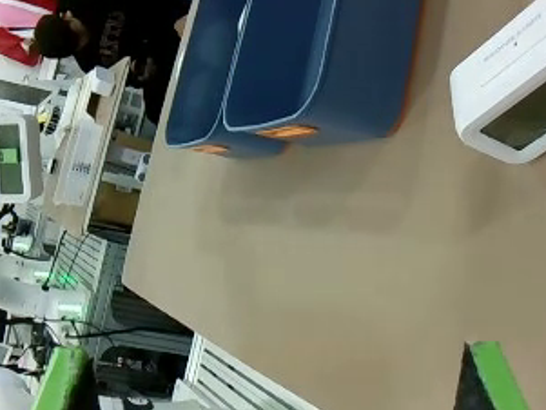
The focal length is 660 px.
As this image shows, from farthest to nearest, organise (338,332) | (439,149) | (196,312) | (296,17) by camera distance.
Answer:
(196,312), (296,17), (338,332), (439,149)

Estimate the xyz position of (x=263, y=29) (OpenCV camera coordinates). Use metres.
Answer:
(-0.009, -0.191, 0.700)

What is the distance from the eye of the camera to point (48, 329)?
217.1 centimetres

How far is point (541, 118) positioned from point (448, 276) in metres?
0.144

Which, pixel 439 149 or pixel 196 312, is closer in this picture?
pixel 439 149

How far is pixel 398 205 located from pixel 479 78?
0.587 feet

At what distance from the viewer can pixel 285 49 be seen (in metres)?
0.712

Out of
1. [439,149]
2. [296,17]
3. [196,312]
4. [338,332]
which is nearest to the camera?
[439,149]

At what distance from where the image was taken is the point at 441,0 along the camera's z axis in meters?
0.549

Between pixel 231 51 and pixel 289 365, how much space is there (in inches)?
18.23

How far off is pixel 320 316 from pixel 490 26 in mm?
303

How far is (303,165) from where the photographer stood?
27.81 inches

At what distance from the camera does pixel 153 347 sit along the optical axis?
7.089 feet

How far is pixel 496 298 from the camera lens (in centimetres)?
42.6

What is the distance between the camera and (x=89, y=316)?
2063 millimetres

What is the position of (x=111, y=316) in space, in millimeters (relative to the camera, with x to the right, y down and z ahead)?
(-536, 375, 2129)

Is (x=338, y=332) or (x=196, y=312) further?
(x=196, y=312)

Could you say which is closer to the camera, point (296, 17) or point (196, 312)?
point (296, 17)

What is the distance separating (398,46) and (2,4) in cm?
470.3

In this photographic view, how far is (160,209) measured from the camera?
3.648ft

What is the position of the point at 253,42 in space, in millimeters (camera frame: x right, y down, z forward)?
(-21, -175, 695)

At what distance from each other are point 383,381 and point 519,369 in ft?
0.454

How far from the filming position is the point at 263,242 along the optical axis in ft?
2.447
